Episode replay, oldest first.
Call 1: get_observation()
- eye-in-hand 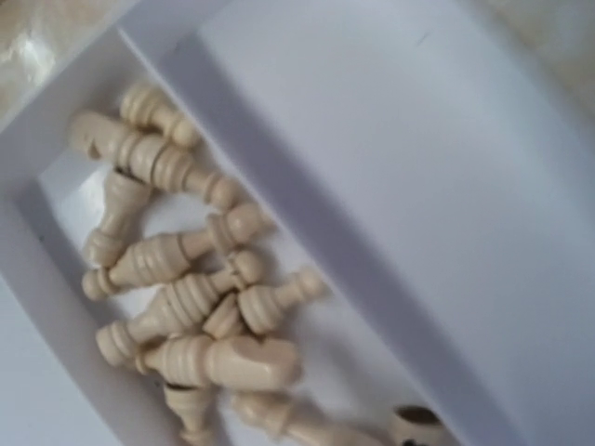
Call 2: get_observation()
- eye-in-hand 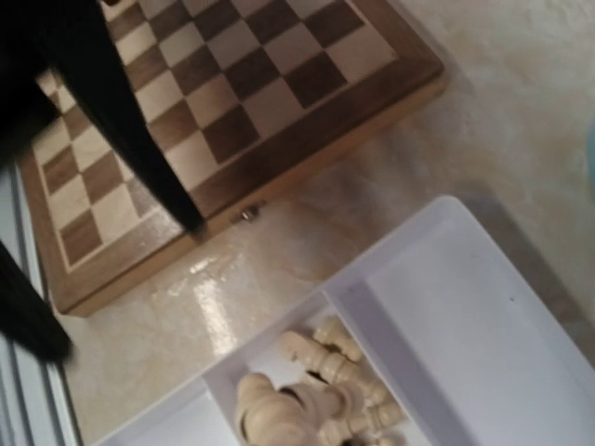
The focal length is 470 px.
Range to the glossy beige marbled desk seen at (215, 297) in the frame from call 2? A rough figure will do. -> roughly 0.29 m
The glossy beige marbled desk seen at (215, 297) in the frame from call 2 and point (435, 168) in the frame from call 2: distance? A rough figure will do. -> roughly 0.15 m
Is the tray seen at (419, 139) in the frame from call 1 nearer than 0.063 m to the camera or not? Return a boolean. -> false
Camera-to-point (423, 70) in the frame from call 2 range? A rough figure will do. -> roughly 0.26 m
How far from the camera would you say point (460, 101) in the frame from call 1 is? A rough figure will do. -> roughly 0.15 m
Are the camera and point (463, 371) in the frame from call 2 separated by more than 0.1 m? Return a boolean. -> true
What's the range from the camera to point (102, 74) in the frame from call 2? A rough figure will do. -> roughly 0.12 m
